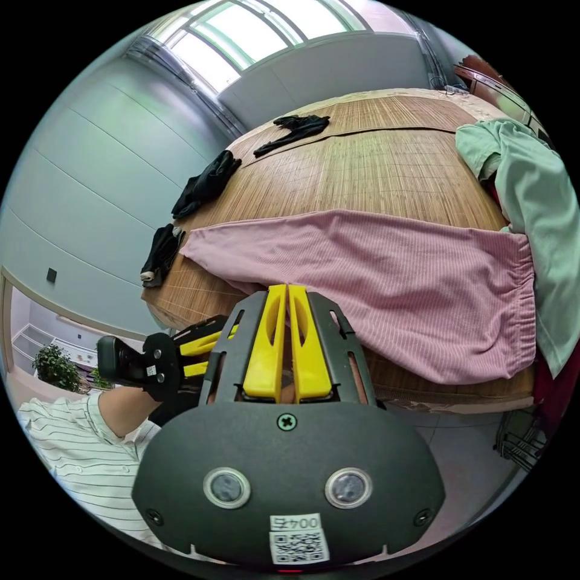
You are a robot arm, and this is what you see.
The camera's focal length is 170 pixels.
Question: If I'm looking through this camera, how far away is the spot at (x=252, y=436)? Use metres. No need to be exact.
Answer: Approximately 0.04 m.

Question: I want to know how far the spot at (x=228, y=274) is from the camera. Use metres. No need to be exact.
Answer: Approximately 0.37 m.

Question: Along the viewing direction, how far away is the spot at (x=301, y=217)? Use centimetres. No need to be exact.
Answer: Approximately 33 cm.

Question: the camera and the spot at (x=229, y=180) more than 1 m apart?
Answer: Nope.

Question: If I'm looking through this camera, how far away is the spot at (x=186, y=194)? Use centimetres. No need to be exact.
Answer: Approximately 82 cm.

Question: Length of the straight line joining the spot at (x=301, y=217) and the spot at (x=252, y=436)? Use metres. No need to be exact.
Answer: Approximately 0.36 m.

